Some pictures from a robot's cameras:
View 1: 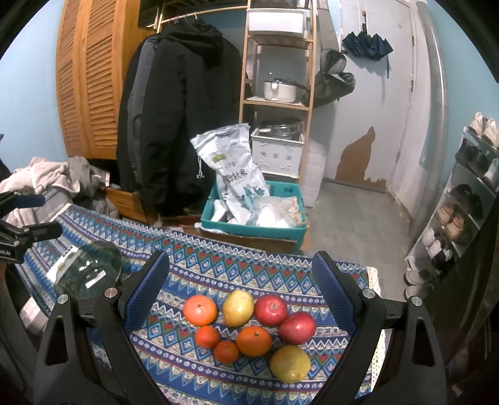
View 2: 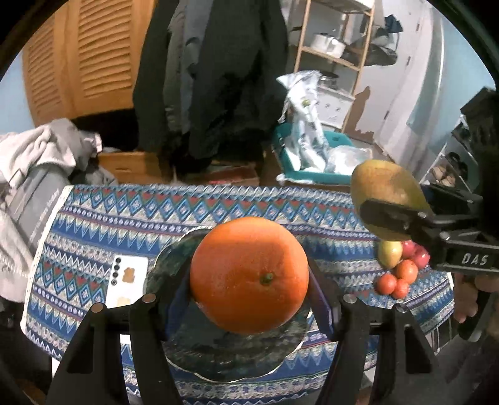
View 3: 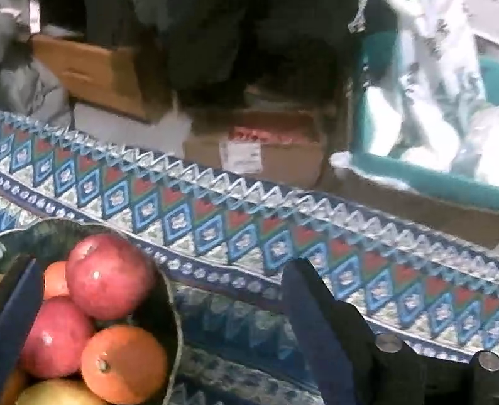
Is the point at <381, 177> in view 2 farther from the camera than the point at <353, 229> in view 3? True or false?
False.

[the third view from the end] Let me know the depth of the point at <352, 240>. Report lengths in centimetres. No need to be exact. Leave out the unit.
103

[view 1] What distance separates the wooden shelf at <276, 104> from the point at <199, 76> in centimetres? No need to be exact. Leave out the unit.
33

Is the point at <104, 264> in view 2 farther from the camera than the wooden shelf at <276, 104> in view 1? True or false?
False.

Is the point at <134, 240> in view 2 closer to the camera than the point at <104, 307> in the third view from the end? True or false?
False.

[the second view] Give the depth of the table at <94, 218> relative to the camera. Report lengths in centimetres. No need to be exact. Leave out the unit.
31

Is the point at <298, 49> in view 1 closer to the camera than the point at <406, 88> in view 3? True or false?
False.

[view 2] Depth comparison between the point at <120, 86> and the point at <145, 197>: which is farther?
point at <120, 86>

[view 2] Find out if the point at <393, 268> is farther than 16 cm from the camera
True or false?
True.

